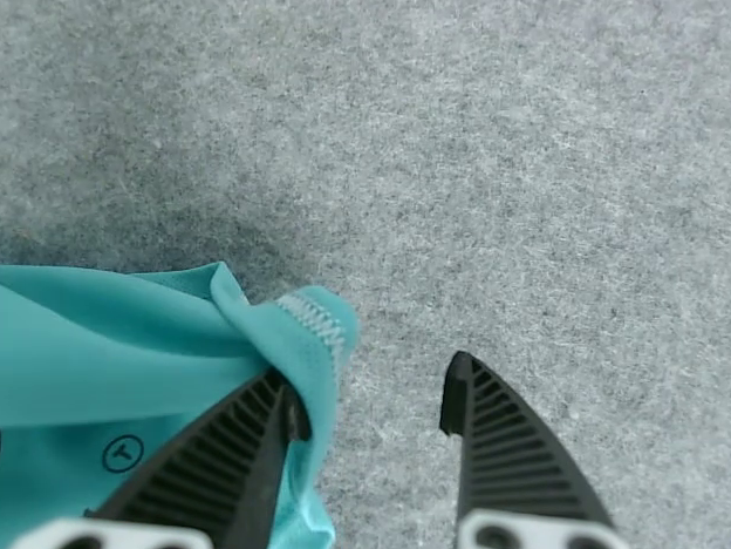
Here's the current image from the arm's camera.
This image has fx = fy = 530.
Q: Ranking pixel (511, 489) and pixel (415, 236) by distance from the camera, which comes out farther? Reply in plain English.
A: My answer is pixel (415, 236).
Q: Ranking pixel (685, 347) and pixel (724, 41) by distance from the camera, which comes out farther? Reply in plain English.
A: My answer is pixel (724, 41).
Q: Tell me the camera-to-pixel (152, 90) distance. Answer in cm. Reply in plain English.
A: Close to 22.7 centimetres.
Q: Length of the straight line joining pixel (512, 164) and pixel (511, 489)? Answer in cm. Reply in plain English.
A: Looks like 16.9 centimetres.
